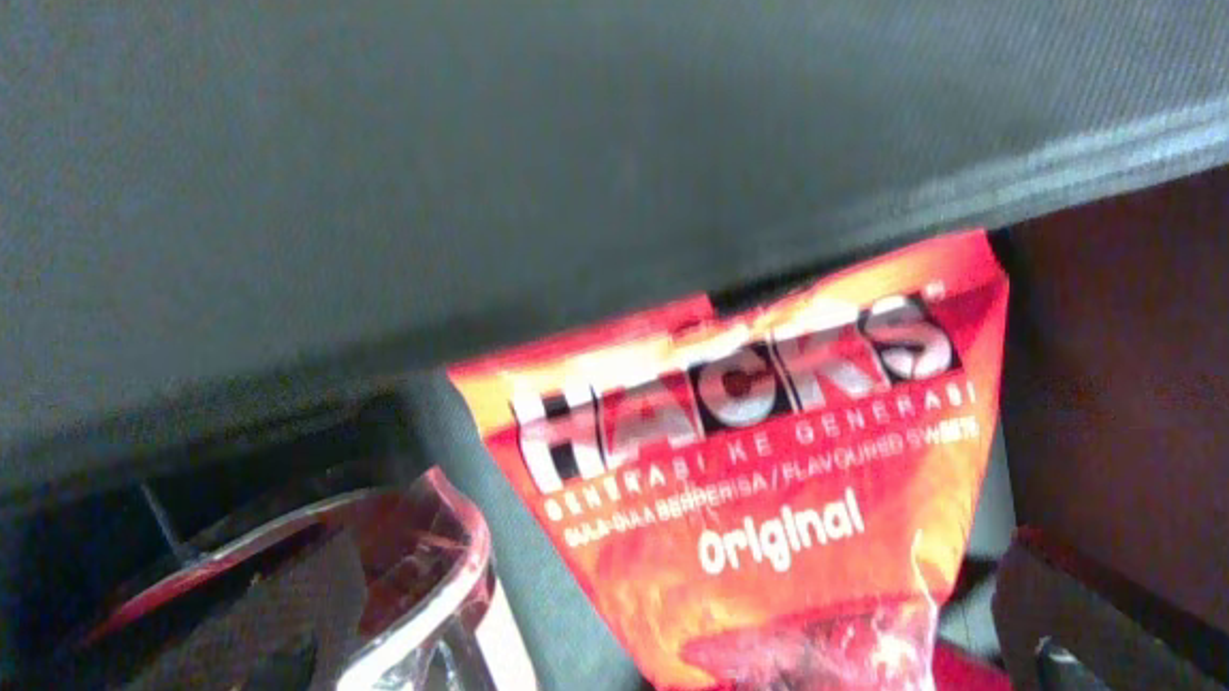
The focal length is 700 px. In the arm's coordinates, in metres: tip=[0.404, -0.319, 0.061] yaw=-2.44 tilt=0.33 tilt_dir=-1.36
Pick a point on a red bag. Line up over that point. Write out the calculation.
Red bag: pixel (741, 453)
Going straight down, the gripper lands at: (636, 458)
Offset right in the picture ≈ 0.019 m
Offset up in the picture ≈ 0.001 m
Picture right, in the arm's axes = (cos(yaw), sin(yaw)) = (cos(-2.44), sin(-2.44)) = (-0.764, -0.645)
Picture up, in the arm's axes = (-sin(yaw), cos(yaw)) = (0.645, -0.764)
Move = offset right × picture right + offset up × picture up = 0.019 × (-0.764, -0.645) + 0.001 × (0.645, -0.764) = (-0.014, -0.013) m
New position = tip + move = (0.404, -0.319) + (-0.014, -0.013) = (0.390, -0.332) m
Distance to move = √((-0.014)² + (-0.013)²) = 0.019 m
Lined up to begin with (within 0.02 m)? 0.019 < 0.02, so yes
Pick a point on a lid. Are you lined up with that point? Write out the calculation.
Lid: pixel (365, 156)
Going straight down, the gripper lands at: (636, 458)
Offset right in the picture ≈ -0.035 m
Offset up in the picture ≈ 0.053 m
Picture right, in the arm's axes = (cos(yaw), sin(yaw)) = (cos(-2.44), sin(-2.44)) = (-0.764, -0.645)
Picture up, in the arm's axes = (-sin(yaw), cos(yaw)) = (0.645, -0.764)
Move = offset right × picture right + offset up × picture up = -0.035 × (-0.764, -0.645) + 0.053 × (0.645, -0.764) = (0.061, -0.018) m
New position = tip + move = (0.404, -0.319) + (0.061, -0.018) = (0.465, -0.337) m
Distance to move = √(0.061² + (-0.018)²) = 0.064 m
Lined up (within 0.02 m)? 0.064 ≥ 0.02, so no
